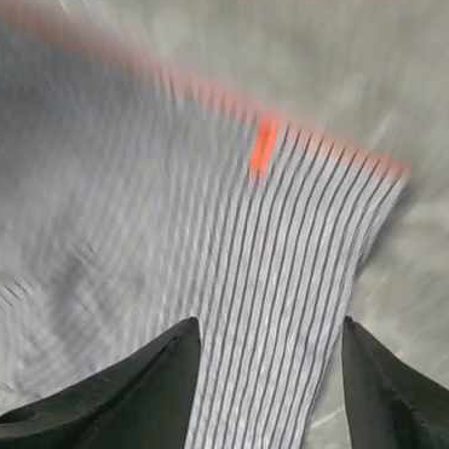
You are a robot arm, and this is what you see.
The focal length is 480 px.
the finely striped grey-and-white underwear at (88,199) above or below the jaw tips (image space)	above
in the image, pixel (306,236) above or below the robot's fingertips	above
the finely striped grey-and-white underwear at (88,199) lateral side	left
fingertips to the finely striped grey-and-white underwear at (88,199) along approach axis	129 mm
